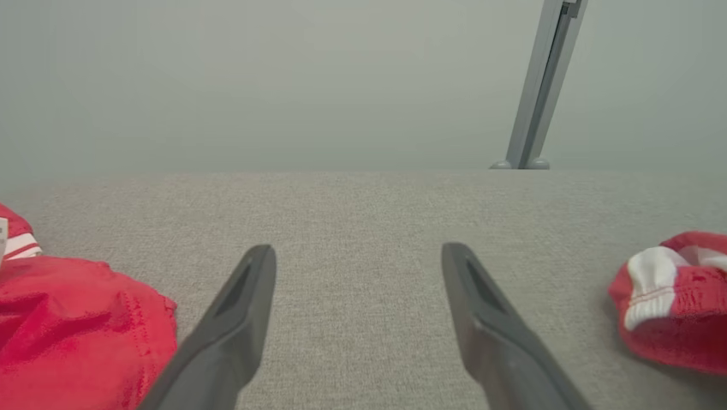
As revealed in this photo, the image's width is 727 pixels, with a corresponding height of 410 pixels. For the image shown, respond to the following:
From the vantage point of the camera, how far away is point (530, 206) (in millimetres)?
347

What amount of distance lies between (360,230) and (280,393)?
14.2 cm

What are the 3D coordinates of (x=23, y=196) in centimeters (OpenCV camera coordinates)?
(-30.4, -0.7, 37.3)

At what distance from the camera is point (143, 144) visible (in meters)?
0.672

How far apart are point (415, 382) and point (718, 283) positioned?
0.473 ft

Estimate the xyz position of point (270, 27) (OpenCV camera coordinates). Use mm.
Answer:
(-129, -248, 597)

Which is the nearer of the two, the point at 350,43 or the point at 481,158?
the point at 350,43

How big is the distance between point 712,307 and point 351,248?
7.79 inches

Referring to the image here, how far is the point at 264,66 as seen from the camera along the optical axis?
62.5 cm

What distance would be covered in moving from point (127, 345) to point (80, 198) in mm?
225

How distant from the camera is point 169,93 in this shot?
0.634m

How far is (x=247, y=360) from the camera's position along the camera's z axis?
8.1 centimetres

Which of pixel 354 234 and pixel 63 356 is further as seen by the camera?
pixel 354 234

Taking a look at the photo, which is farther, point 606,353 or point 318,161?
point 318,161

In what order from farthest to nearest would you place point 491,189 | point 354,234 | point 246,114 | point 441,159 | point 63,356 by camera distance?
point 441,159
point 246,114
point 491,189
point 354,234
point 63,356

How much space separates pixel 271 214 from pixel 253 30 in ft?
1.236

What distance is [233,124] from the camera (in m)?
0.667

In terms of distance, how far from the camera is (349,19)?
0.600 metres

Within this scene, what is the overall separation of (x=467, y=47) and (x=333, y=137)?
246mm

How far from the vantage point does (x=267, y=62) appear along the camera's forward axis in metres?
0.622

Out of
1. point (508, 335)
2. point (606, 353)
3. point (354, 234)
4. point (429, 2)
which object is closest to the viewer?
point (508, 335)

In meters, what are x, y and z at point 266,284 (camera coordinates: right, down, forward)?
(-0.022, 0.018, 0.095)

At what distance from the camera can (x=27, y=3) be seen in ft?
1.820
